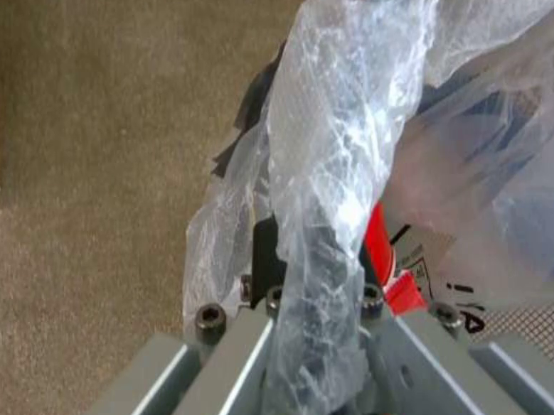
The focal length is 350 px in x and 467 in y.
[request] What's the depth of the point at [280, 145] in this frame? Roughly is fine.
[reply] 12 cm
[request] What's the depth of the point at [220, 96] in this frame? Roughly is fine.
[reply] 56 cm
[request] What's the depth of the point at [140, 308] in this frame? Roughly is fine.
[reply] 43 cm
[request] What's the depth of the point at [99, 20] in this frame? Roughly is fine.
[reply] 51 cm
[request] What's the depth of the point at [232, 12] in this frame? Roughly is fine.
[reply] 62 cm
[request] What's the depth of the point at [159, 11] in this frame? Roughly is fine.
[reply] 56 cm
